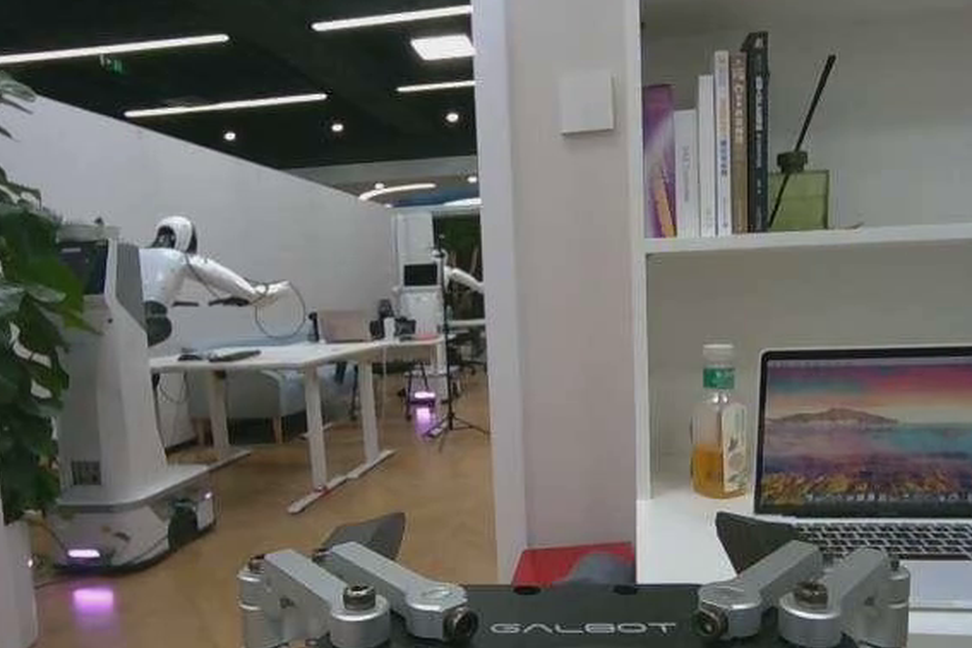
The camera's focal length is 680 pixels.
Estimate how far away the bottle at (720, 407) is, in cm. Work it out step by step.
Actual size ≈ 20.1 cm
Edges: (720, 345), (720, 498)
Size in pixels = 498 − 345 = 153 px
Distance from the camera = focal length × actual size / size in pixels = 680 × 20.1 / 153 = 89.3 cm
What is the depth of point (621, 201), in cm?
109.5
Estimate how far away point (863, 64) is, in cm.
100.7
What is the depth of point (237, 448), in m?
4.409
